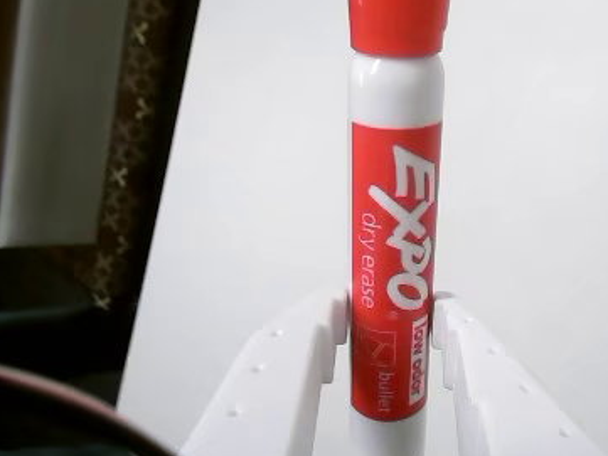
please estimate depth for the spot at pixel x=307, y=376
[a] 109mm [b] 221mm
a
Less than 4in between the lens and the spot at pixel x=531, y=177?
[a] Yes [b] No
b
